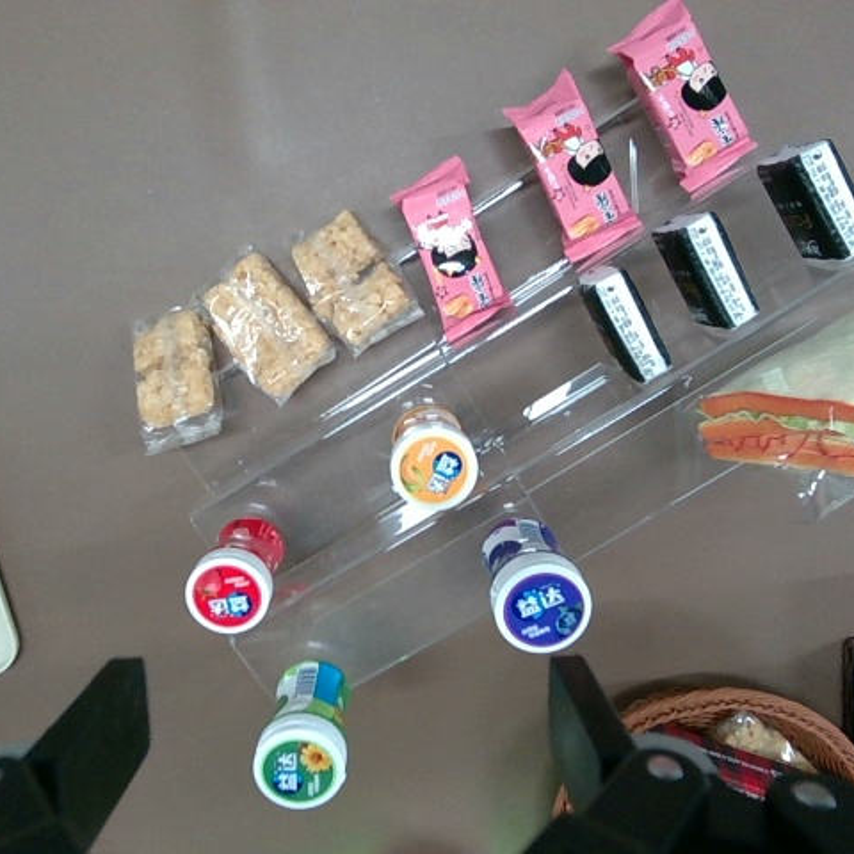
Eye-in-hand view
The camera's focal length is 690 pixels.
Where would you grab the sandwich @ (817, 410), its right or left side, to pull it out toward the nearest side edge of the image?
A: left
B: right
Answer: B
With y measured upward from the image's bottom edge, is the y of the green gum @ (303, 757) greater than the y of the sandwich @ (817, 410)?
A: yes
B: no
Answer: B
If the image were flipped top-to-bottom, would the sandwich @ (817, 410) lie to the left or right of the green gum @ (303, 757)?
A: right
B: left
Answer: A
